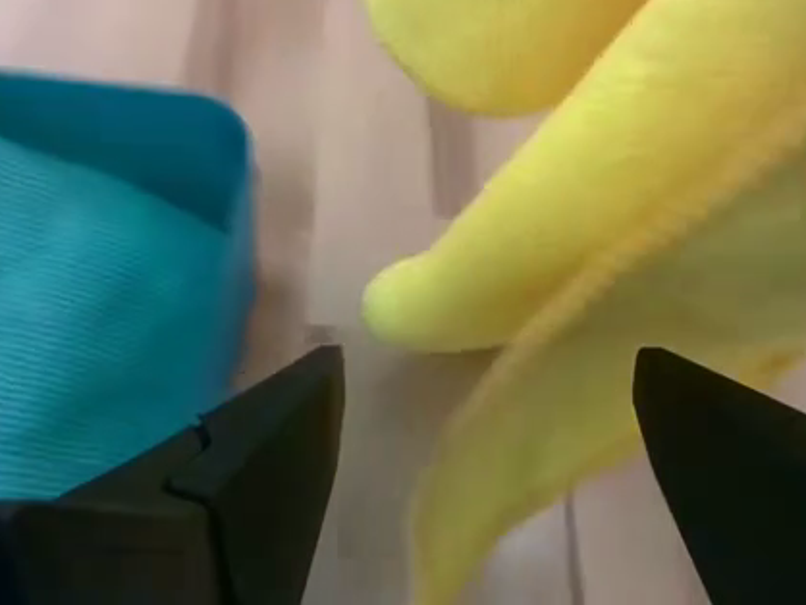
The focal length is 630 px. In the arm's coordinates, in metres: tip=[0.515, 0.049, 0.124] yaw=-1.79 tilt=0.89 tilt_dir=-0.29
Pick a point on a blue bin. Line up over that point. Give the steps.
Blue bin: at (162, 139)
Where the gripper would land: (444, 485)
Offset right in the image ≈ -0.085 m
Offset up in the image ≈ 0.082 m
Image right, in the arm's axes = (cos(yaw), sin(yaw)) = (cos(-1.79), sin(-1.79)) = (-0.217, -0.976)
Image up, in the arm's axes = (-sin(yaw), cos(yaw)) = (0.976, -0.217)
Move = offset right × image right + offset up × image up = -0.085 × (-0.217, -0.976) + 0.082 × (0.976, -0.217) = (0.098, 0.065) m
New position = tip + move = (0.515, 0.049) + (0.098, 0.065) = (0.613, 0.114) m
Distance to move = √(0.098² + 0.065²) = 0.118 m
Lined up already (within 0.02 m)? 0.118 ≥ 0.02, so no
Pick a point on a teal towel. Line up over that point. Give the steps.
Teal towel: at (16, 278)
Where the gripper would land: (444, 485)
Offset right in the image ≈ -0.115 m
Offset up in the image ≈ 0.039 m
Image right, in the arm's axes = (cos(yaw), sin(yaw)) = (cos(-1.79), sin(-1.79)) = (-0.217, -0.976)
Image up, in the arm's axes = (-sin(yaw), cos(yaw)) = (0.976, -0.217)
Move = offset right × image right + offset up × image up = -0.115 × (-0.217, -0.976) + 0.039 × (0.976, -0.217) = (0.063, 0.104) m
New position = tip + move = (0.515, 0.049) + (0.063, 0.104) = (0.578, 0.153) m
Distance to move = √(0.063² + 0.104²) = 0.122 m
Lined up already (within 0.02 m)? 0.122 ≥ 0.02, so no
